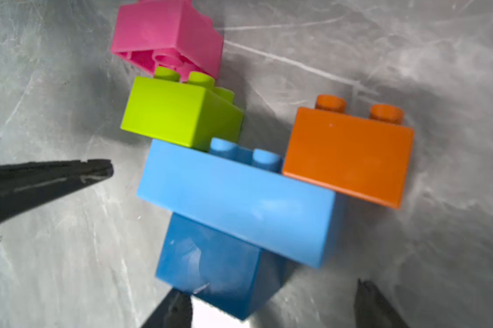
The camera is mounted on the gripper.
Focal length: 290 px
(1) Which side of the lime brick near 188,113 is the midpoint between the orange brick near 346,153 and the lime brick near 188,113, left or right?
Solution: right
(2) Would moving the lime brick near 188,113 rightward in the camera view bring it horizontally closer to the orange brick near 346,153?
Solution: yes
